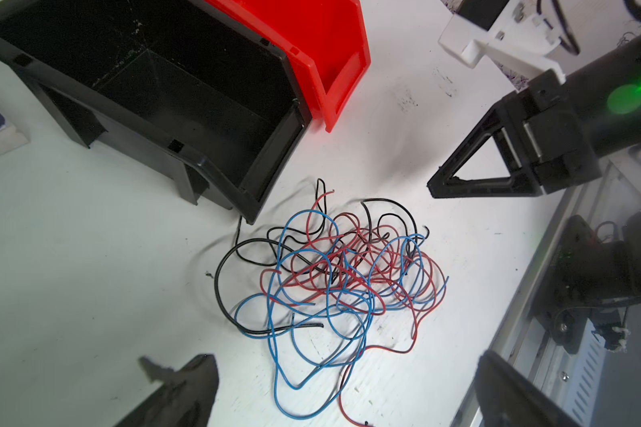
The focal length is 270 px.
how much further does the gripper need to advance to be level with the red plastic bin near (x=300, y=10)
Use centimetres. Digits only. 30.5
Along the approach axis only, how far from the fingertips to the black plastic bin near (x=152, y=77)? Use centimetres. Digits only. 21.5
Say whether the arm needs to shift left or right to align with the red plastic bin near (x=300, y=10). left
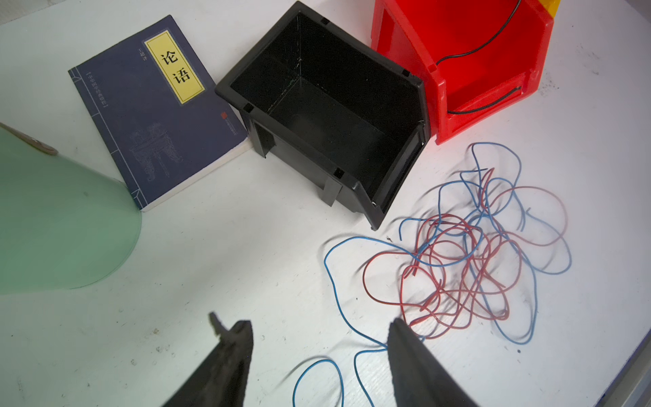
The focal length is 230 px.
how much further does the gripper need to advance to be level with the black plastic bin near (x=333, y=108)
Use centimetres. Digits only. 23.2
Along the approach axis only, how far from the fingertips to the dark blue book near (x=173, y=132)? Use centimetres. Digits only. 18.8
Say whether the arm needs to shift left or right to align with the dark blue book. left
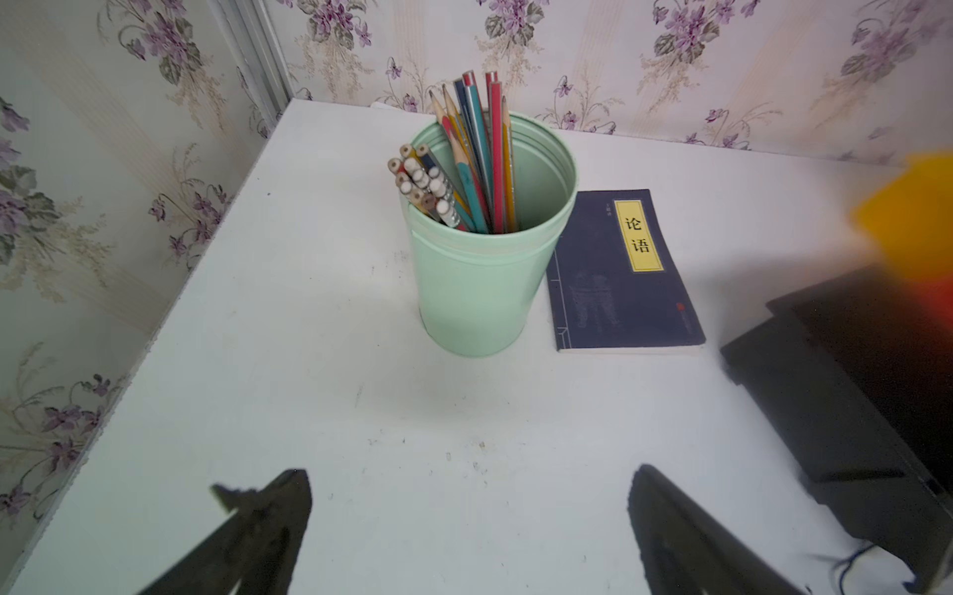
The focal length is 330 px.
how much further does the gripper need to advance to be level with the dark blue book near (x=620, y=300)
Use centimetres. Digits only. 22.0
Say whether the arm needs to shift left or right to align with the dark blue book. right
